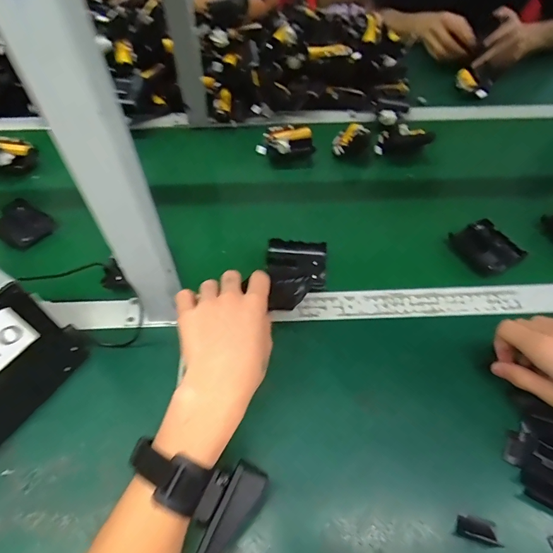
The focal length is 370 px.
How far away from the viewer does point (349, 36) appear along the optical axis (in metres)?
0.710

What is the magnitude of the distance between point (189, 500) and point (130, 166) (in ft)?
0.831

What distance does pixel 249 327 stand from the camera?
12.86 inches

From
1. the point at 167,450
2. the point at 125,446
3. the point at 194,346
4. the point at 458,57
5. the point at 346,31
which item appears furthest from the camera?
the point at 458,57

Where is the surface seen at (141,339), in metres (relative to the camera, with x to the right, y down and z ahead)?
(-0.154, 0.072, 0.421)

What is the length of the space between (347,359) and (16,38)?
40.1 centimetres

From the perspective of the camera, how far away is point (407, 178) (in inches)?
26.16

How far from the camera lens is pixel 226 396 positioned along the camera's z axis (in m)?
0.305

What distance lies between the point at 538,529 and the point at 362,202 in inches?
18.79

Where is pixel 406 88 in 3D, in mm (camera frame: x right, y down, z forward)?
(263, -383, 751)

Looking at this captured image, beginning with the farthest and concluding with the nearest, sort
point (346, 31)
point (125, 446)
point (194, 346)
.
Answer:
point (346, 31), point (125, 446), point (194, 346)

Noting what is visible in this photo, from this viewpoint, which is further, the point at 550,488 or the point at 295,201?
the point at 295,201

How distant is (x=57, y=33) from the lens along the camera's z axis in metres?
0.205

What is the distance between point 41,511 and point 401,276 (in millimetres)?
604

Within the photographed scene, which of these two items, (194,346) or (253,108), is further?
(253,108)

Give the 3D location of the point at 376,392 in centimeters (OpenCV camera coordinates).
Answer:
(11.5, 13.3, 42.5)

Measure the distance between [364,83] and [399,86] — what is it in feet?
0.245

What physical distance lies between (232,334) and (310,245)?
207 millimetres

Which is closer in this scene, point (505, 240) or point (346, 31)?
point (505, 240)

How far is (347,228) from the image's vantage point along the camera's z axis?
70.2 centimetres

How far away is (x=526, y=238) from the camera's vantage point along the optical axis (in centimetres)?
60.0

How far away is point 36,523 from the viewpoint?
0.325 m

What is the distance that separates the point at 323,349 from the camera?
44.5 cm
